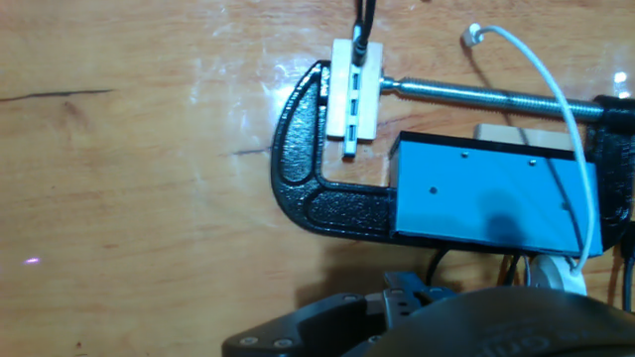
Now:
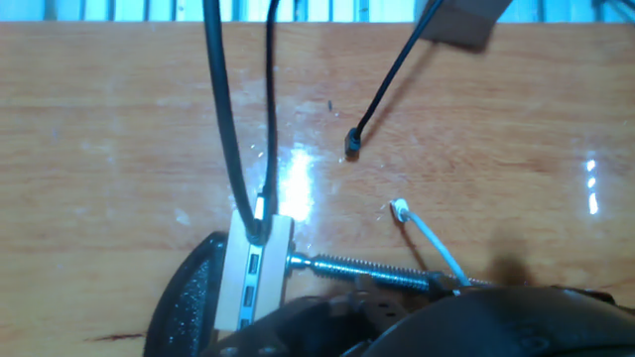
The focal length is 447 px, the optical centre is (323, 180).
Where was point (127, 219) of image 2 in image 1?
[242, 57]
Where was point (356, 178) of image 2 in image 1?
[430, 16]
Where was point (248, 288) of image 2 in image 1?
[353, 100]
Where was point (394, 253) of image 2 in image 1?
[464, 78]
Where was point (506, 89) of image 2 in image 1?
out of view
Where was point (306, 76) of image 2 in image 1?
out of view
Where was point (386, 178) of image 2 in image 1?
[456, 16]
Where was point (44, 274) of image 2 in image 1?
[179, 103]
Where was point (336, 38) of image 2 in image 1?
out of view
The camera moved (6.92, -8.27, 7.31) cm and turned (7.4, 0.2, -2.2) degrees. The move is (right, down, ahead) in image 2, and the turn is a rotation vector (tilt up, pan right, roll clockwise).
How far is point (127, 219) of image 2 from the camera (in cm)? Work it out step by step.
In image 1: (242, 57)
Lens distortion: small
With the camera's turn undone = (242, 57) rotated by (-7.4, -0.2, 2.2) degrees = (246, 114)
Parallax in x = 246 - 127 = 119 px
Pixels from centre = 246 - 323 = -77 px
Depth = (focal length * move right - pixels from centre * move ahead) / parallax = (447 * 6.92 - (-77) * 7.31) / 119 = (3093.24 - (-562.87)) / 119 = 3656.11 / 119 = 30.7 cm
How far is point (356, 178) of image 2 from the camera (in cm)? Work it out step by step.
In image 1: (430, 16)
Lens distortion: small
With the camera's turn undone = (430, 16) rotated by (-7.4, -0.2, 2.2) degrees = (429, 83)
Parallax in y = 83 - 178 = -95 px
Pixels from centre = 83 - 180 = -97 px
Depth = (focal length * move down - pixels from centre * move ahead) / parallax = (447 * (-8.27) - (-97) * 7.31) / (-95) = (-3696.69 - (-709.07)) / (-95) = -2987.62 / (-95) = 31.4 cm
